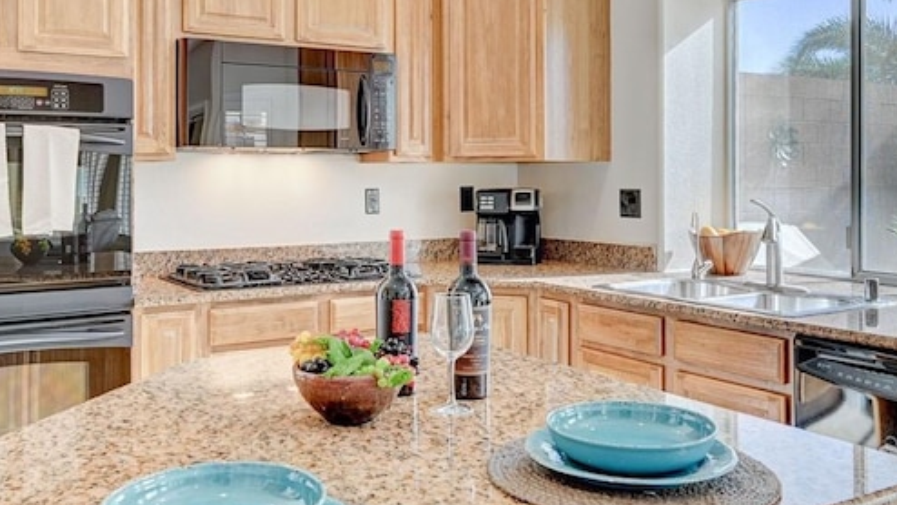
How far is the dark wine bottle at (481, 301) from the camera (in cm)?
156.9
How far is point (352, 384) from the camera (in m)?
1.402
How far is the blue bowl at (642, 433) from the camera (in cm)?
124.2
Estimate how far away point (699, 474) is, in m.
1.166
